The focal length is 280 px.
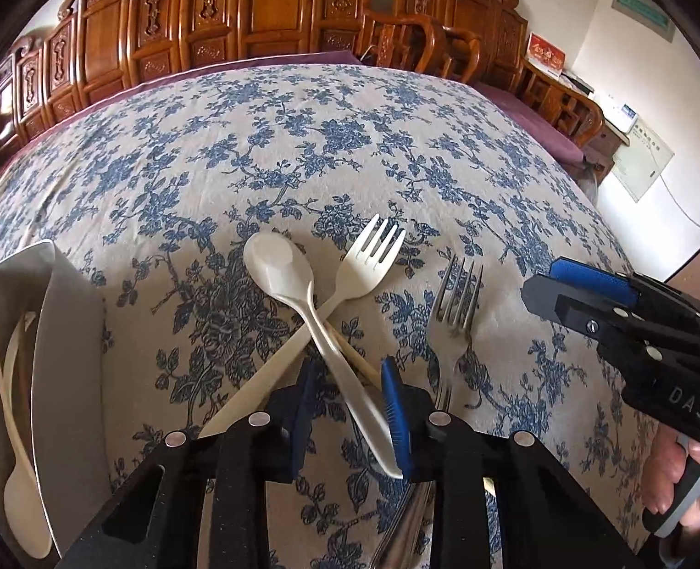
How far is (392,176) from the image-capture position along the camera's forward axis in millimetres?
216

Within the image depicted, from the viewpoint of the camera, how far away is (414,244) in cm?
18.0

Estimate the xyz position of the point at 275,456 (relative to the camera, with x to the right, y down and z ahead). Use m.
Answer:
(-0.020, 0.046, 0.064)

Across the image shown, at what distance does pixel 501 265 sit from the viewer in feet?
0.601

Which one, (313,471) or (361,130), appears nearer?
(313,471)

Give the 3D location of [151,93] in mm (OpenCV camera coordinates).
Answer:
(-326, -320, 297)

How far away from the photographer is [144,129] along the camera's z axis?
0.762ft

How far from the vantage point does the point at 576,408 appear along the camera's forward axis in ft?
0.432

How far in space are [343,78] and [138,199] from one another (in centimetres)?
34.1

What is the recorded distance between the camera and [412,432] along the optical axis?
2.91 inches

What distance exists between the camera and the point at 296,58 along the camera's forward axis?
27.93 inches

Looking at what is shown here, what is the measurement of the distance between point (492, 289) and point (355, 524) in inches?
6.29

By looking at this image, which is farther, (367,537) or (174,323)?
(174,323)

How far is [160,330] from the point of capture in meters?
0.126

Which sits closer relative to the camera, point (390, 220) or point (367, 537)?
point (367, 537)

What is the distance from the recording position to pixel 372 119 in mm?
271

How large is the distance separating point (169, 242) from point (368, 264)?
0.128 metres

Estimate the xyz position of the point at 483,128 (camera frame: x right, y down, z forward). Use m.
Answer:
(0.188, -0.224, 0.324)

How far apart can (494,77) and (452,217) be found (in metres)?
1.330

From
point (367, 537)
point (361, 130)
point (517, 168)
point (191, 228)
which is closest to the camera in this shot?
point (367, 537)

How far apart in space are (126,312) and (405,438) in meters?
0.159

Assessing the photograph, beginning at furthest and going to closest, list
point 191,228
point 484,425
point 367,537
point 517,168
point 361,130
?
point 517,168 → point 361,130 → point 191,228 → point 484,425 → point 367,537

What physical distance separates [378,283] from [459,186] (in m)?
0.133
